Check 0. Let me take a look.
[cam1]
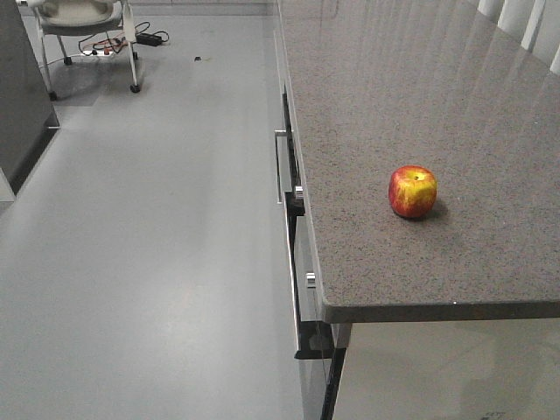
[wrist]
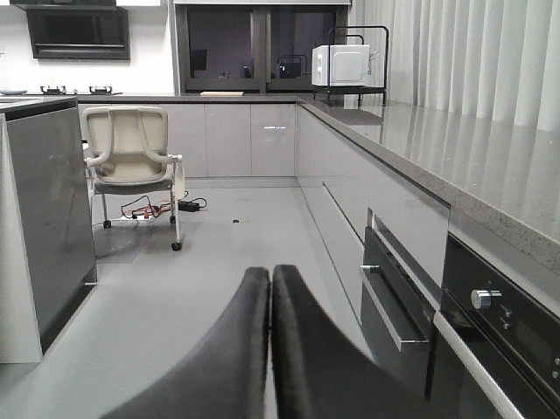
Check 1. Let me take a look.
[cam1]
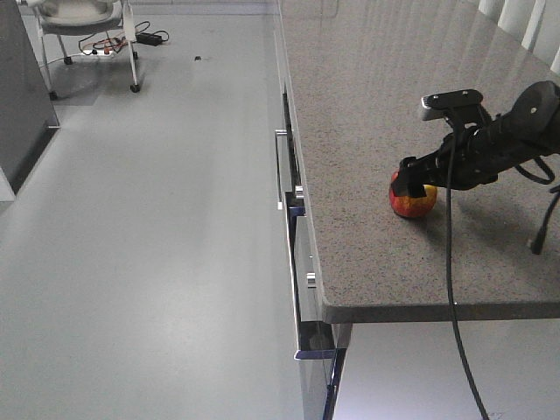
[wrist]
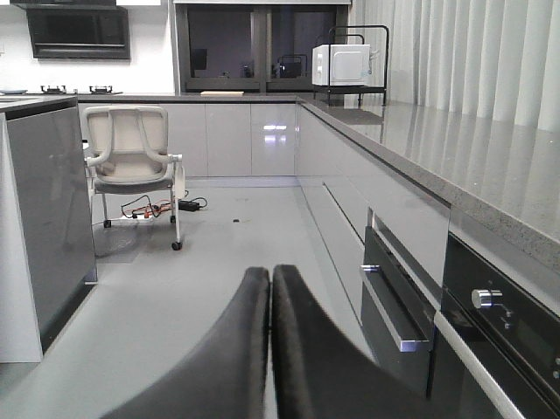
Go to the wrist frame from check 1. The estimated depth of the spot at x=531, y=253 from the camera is 0.58 metres.
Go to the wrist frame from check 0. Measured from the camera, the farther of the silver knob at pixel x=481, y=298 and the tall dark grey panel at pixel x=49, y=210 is the tall dark grey panel.
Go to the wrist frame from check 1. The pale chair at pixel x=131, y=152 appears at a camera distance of 2.43 metres.
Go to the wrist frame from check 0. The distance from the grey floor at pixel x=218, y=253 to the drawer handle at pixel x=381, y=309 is 1.41 metres.
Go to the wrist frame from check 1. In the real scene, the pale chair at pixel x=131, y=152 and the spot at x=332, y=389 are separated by 2.50 metres, point to point.
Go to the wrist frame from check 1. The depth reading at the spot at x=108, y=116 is 2.30 metres.
